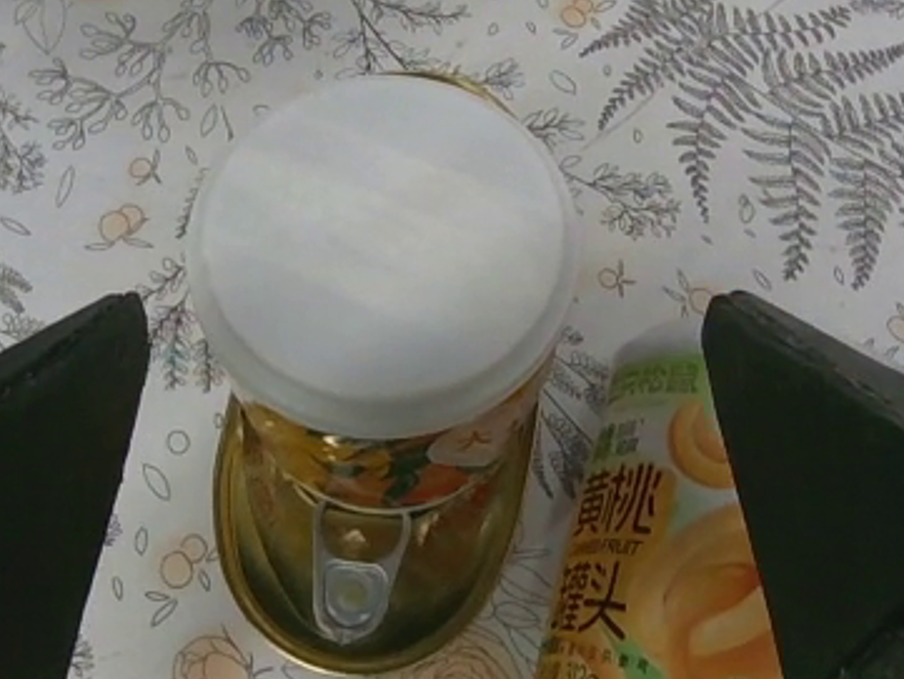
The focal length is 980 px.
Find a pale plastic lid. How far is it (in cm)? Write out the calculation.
Position in the image: (381, 259)
Edge pixels: (186, 256), (577, 256)
Apparent span = 577 − 186 = 391 px
Real span ≈ 6.4 cm
Depth = focal length × real span / apparent span = 980 × 6.4 / 391 = 16.0 cm
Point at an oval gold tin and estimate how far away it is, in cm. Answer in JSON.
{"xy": [459, 547], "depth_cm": 20.7}
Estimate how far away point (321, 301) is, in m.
0.155
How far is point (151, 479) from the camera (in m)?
0.253
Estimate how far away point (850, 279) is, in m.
0.281
